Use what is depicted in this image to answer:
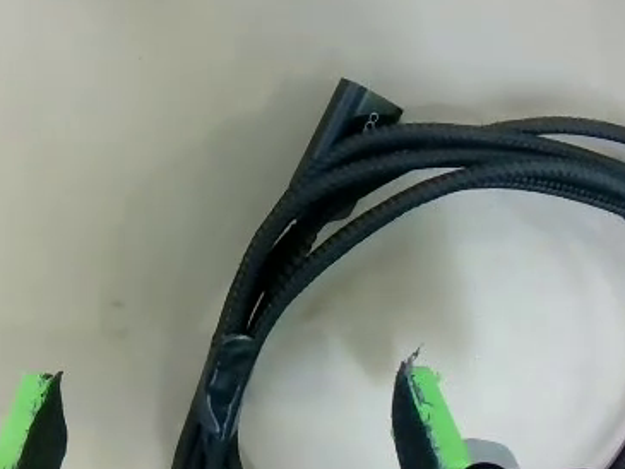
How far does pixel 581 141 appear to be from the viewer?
6.25 inches

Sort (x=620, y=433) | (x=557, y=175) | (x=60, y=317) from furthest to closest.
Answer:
1. (x=620, y=433)
2. (x=60, y=317)
3. (x=557, y=175)

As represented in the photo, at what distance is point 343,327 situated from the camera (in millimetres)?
169

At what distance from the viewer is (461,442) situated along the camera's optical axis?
11.0 centimetres

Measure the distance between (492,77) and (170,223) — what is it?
9.2 centimetres

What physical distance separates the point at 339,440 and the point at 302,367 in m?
0.028

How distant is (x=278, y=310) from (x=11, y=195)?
7.9 centimetres

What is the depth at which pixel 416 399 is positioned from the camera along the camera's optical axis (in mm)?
123

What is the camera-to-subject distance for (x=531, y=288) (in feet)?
0.559

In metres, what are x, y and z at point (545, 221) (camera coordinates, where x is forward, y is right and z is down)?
(0.165, 0.065, -0.003)

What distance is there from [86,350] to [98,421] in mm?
25

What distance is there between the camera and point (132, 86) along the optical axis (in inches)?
5.85

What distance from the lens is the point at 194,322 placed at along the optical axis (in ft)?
0.546

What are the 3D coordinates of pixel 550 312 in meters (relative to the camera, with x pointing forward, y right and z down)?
(0.173, 0.070, 0.023)

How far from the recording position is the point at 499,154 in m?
0.138

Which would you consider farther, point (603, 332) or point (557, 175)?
point (603, 332)

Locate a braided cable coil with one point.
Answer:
[492, 149]

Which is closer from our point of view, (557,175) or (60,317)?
(557,175)
